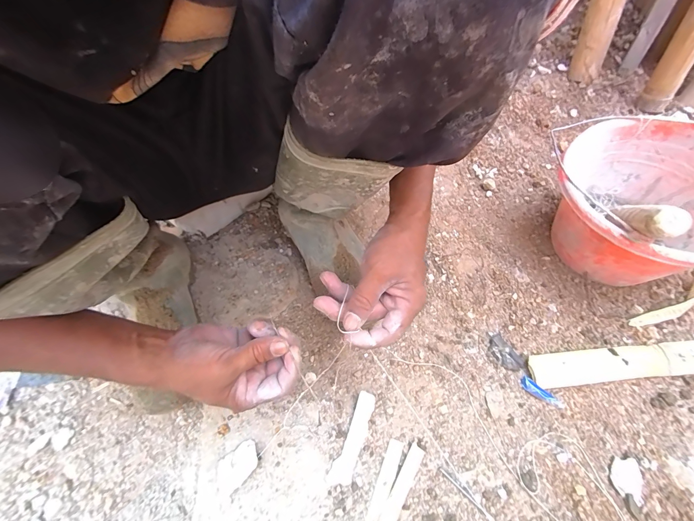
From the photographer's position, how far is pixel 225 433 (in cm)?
39.4

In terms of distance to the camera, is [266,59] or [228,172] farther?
[228,172]

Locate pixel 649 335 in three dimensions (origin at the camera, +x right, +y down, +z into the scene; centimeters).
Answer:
(42.2, 10.5, 43.2)

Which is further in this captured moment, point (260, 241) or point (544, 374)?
point (260, 241)

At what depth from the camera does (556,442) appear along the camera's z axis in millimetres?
380

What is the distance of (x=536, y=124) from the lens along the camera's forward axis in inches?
25.79

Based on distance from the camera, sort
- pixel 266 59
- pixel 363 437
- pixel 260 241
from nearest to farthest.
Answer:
pixel 266 59, pixel 363 437, pixel 260 241

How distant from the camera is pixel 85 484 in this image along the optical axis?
406mm

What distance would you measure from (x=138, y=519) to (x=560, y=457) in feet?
1.714

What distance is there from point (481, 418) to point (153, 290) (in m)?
0.452

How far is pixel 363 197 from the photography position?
0.309 m

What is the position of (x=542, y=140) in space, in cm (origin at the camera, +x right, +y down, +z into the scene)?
(39.9, -24.5, 63.3)

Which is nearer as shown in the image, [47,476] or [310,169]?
[310,169]

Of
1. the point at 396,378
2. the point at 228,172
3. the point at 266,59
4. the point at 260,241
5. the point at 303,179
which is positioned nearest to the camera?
the point at 266,59

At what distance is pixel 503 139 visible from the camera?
643mm

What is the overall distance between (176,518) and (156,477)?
0.193 feet

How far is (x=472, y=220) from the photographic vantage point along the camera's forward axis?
21.73 inches

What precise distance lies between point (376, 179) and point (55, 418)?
0.552 metres

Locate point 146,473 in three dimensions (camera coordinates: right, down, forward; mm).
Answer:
(-264, 279, 407)

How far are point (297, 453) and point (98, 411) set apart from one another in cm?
30.5

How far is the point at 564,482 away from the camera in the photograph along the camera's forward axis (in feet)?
1.178

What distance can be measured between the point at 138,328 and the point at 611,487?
53.7 cm

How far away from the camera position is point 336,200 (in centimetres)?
33.4
